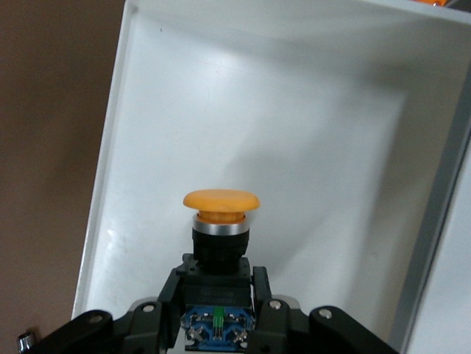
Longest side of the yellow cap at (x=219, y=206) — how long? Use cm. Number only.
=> 3.6
